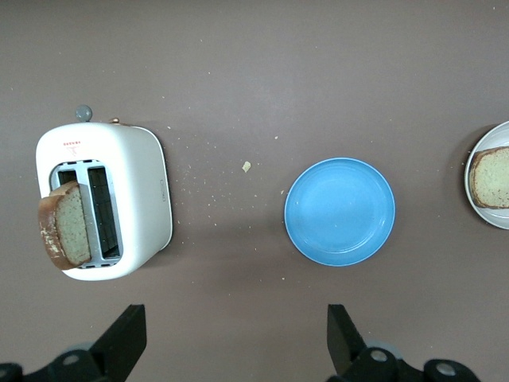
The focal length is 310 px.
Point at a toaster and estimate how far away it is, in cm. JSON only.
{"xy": [115, 159], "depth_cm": 41.0}
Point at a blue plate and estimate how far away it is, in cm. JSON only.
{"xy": [339, 207], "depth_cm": 56.6}
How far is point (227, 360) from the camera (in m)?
0.620
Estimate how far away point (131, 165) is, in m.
0.425
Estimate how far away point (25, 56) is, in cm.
54.8
